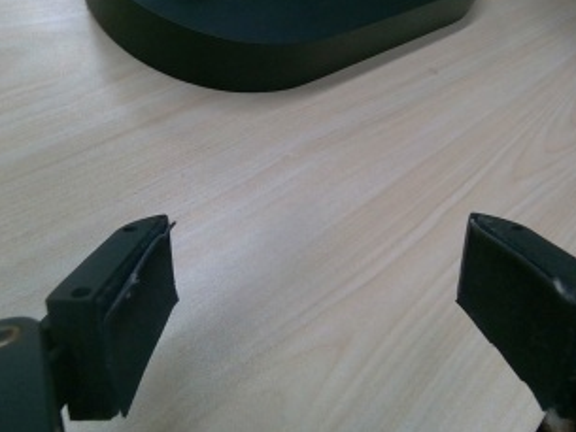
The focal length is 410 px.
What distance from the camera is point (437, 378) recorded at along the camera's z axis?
157mm

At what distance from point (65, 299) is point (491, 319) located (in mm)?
83

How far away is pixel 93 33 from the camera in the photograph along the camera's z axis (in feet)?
0.631

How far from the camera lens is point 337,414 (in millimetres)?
140

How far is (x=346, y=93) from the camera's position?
8.72 inches

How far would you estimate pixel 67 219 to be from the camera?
14.6 cm

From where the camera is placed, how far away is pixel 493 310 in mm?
87

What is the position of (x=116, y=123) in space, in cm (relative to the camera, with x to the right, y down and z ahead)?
(-7.3, -3.9, 17.1)

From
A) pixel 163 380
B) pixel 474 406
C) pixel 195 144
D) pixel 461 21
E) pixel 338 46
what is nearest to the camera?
pixel 163 380

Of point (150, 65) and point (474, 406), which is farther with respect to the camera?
point (150, 65)

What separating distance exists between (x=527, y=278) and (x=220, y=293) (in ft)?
0.333

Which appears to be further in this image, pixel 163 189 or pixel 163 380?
pixel 163 189

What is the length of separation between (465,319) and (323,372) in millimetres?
68

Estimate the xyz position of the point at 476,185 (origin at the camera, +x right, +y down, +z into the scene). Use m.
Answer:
(0.098, -0.016, 0.214)

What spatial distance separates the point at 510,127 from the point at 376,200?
11.9cm

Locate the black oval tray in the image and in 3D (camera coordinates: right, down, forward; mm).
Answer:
[274, 44], at (-6, -76, 180)

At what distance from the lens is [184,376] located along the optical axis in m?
0.132

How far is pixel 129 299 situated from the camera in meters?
0.073
